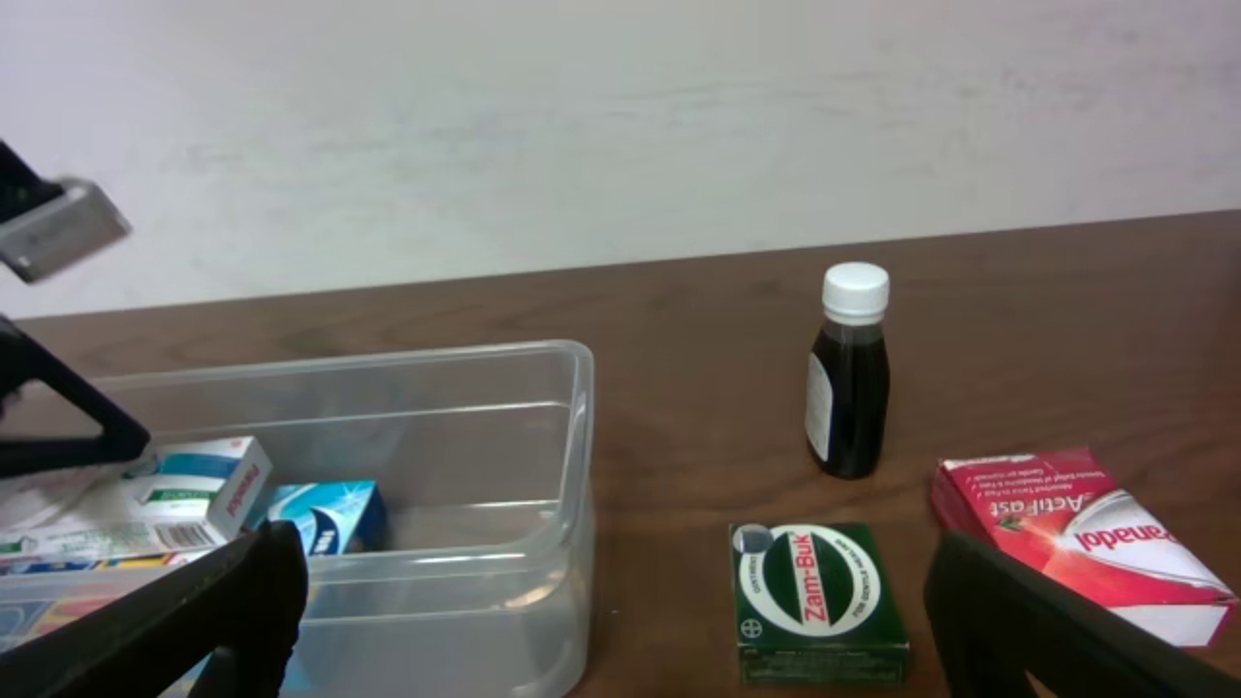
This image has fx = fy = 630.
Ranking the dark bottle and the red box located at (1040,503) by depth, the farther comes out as the dark bottle.
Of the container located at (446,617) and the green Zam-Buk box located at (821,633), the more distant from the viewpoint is the green Zam-Buk box.
